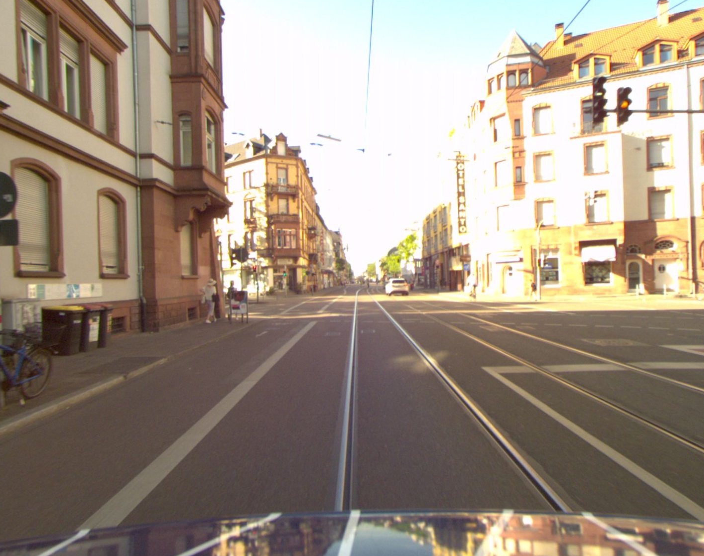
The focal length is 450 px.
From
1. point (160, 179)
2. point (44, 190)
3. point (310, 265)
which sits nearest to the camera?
point (44, 190)

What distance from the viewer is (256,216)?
54245mm

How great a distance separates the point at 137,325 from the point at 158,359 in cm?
456

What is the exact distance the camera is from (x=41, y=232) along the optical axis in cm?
1023

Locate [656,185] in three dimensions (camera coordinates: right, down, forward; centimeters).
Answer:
(2094, -634, 3103)

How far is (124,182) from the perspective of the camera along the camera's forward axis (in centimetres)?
1323

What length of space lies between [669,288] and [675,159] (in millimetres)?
8779

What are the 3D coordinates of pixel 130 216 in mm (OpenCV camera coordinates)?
(-6759, -1843, 13858)

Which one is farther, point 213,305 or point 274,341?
point 213,305

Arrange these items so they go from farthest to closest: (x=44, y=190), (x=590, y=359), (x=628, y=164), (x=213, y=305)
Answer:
(x=628, y=164) → (x=213, y=305) → (x=44, y=190) → (x=590, y=359)

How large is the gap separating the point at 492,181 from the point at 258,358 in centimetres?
3100

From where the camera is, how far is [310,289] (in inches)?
2471

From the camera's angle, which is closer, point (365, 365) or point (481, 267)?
point (365, 365)

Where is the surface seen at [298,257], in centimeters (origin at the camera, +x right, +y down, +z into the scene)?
(-635, -244, 5370)

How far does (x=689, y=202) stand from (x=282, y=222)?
3779 cm

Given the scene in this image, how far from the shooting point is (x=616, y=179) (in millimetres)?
31294

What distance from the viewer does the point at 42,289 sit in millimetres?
9875

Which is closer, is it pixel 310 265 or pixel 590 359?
pixel 590 359

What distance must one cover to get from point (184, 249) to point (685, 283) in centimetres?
3182

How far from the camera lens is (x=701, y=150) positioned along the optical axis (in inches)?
1180

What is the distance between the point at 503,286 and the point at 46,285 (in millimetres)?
32469

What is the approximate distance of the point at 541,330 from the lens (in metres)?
13.5

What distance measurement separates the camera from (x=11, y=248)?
5.62 meters
